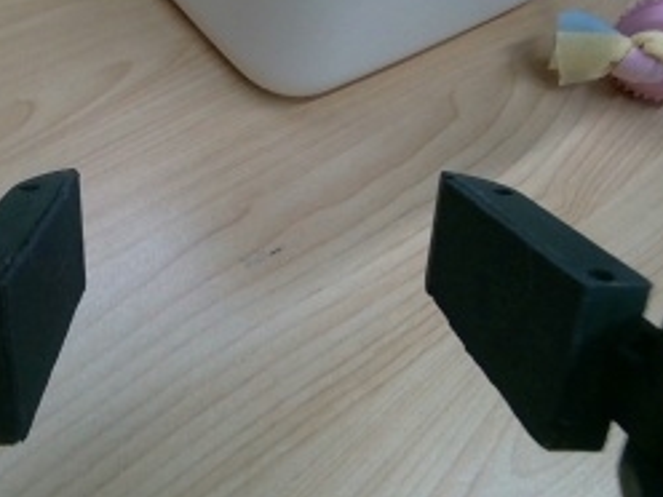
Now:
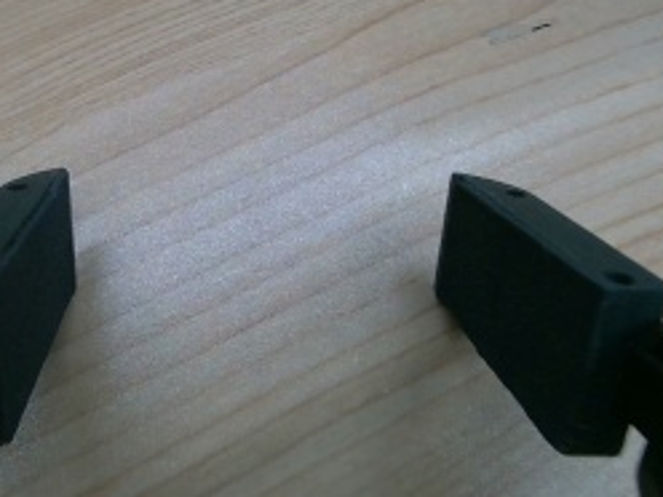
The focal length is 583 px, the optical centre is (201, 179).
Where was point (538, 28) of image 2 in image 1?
[274, 252]
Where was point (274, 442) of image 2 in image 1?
out of view
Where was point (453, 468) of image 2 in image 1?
out of view
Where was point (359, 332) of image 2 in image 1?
[168, 476]
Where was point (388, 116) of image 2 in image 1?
[184, 327]
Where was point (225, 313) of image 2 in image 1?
[91, 477]
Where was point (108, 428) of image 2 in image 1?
out of view
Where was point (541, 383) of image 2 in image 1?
on the gripper
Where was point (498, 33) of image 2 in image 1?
[250, 258]
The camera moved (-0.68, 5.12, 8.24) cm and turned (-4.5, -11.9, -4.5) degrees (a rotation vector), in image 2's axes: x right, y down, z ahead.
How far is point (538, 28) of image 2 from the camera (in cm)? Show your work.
Match in image 1: (274, 252)
Lens distortion: small
Without the rotation = (274, 252) rotated by (4.5, 11.9, 4.5) degrees = (397, 219)
Disparity in y = 219 - 28 = 191 px
Pixels from centre = 219 - 179 = 40 px
Depth = (focal length * move down - pixels from centre * move ahead) / disparity = (583 * 5.12 - 40 * 8.24) / 191 = (2984.96 - 329.6) / 191 = 2655.36 / 191 = 13.9 cm
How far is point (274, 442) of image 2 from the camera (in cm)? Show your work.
Match in image 1: out of view, so can't triangulate
Depth ~ 9.4 cm
